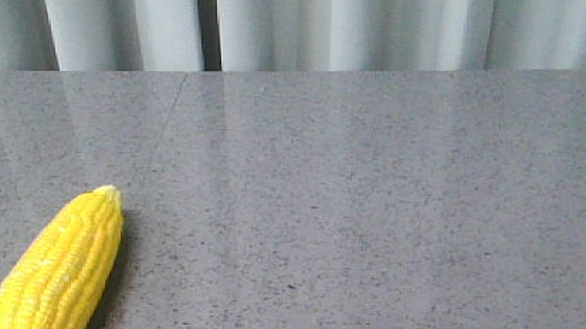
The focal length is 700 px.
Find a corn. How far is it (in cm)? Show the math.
Pixel: (29, 328)
Endpoints: (17, 262), (91, 313)
Size in pixels = √((91 - 17)² + (313 - 262)²) = 90 px
Physical size ≈ 4.8 cm
Depth = focal length · physical size / size in pixels = 700 · 4.8 / 90 = 37.3 cm
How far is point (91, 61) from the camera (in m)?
0.752
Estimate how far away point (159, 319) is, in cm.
41.9
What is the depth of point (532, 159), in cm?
56.7
